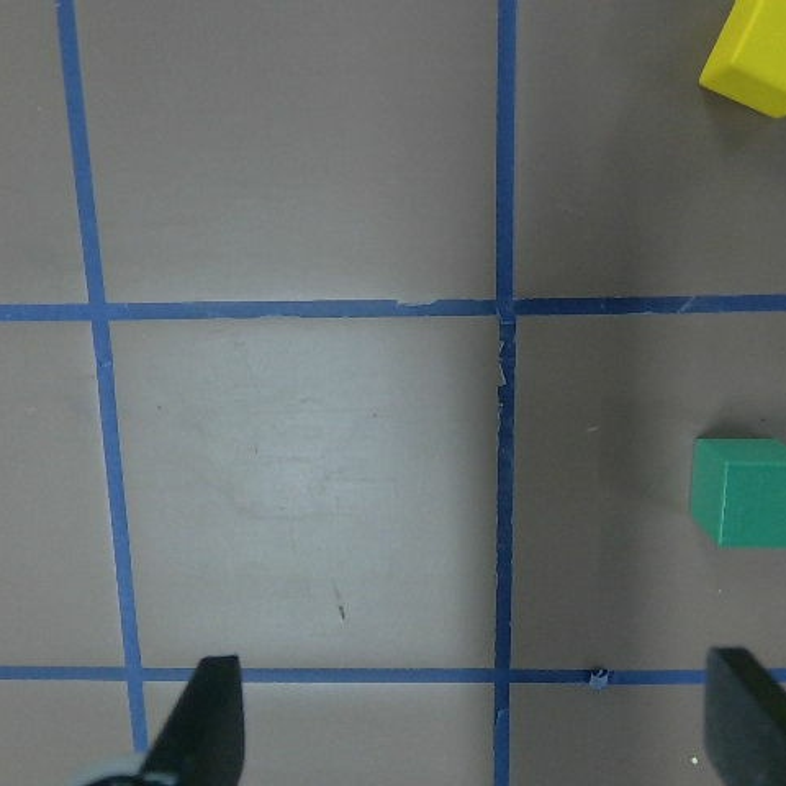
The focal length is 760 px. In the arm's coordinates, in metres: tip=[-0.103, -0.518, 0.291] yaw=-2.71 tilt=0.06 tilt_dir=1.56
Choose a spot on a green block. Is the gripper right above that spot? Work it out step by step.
Green block: at (752, 483)
Spot straight below the gripper: (446, 407)
Gap right in the picture ~ 0.163 m
Gap up in the picture ~ -0.035 m
Picture right, in the arm's axes = (cos(yaw), sin(yaw)) = (cos(-2.71), sin(-2.71)) = (-0.908, -0.418)
Picture up, in the arm's axes = (-sin(yaw), cos(yaw)) = (0.418, -0.908)
Move = gap right * picture right + gap up * picture up = 0.163 * (-0.908, -0.418) + (-0.035) * (0.418, -0.908) = (-0.163, -0.036) m
Goal = tip + move = (-0.103, -0.518) + (-0.163, -0.036) = (-0.266, -0.554) m
Distance to move = sqrt((-0.163)**2 + (-0.036)**2) = 0.167 m
Lined up (within 0.02 m)? 0.167 >= 0.02, so no
